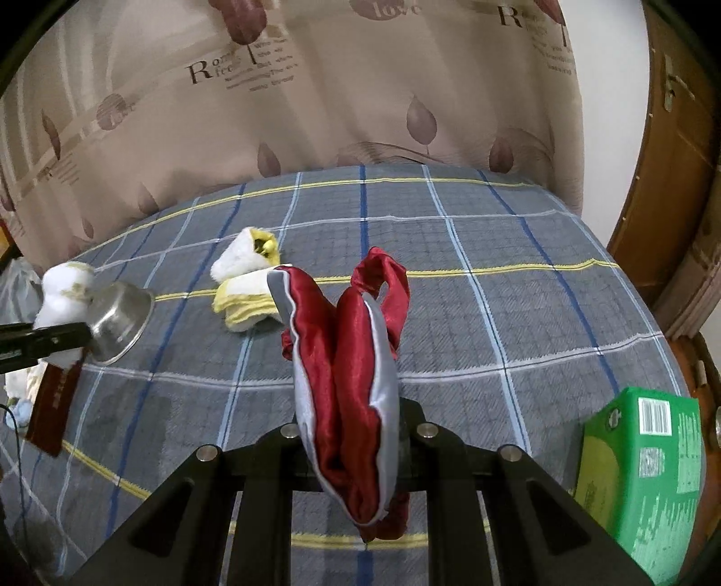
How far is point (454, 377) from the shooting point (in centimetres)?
18.5

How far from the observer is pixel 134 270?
13.42 inches

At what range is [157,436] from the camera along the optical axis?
0.164 m

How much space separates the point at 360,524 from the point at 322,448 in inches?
1.03

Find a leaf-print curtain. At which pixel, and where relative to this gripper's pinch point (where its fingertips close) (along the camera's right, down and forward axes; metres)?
(361, 90), offset (0.002, -0.369, 0.206)

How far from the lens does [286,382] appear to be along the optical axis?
0.644 feet

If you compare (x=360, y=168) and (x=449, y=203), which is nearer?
(x=449, y=203)

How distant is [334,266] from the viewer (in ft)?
0.922

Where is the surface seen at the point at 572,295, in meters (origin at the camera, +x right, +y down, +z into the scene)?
(0.215, -0.010, 0.219)

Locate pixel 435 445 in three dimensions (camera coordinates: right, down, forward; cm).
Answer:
(2.2, 3.9, 7.0)

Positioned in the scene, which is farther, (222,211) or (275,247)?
(222,211)

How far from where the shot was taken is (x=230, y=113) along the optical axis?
0.338m

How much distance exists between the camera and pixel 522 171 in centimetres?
42.4

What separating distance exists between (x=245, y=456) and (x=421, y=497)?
0.381 feet

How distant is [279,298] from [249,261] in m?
0.174

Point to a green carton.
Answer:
(645, 473)

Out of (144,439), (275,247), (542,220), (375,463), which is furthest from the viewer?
(542,220)

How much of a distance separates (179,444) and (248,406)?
0.226ft

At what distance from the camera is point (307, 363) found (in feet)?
0.253
